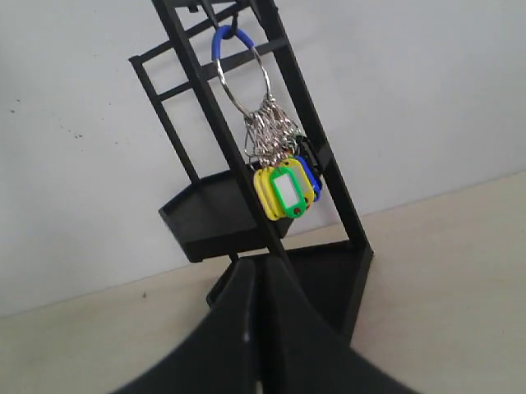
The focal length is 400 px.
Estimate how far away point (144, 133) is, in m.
0.737
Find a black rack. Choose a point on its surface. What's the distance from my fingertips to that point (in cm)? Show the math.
Where the fingertips would meet: pixel (259, 287), depth ≈ 12.0 cm
Black rack: pixel (207, 227), depth ≈ 42.1 cm
Ahead = object depth - fingertip depth = 42.1 - 12.0 = 30.1 cm
Right of the fingertips ≈ -5.6 cm
Down from the fingertips ≈ 1.8 cm
Total distance = sqrt(ahead^2 + right^2 + down^2) = sqrt(30.1^2 + (-5.6)^2 + 1.8^2) = 30.7 cm
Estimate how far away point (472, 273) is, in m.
0.462
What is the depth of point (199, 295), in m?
0.692
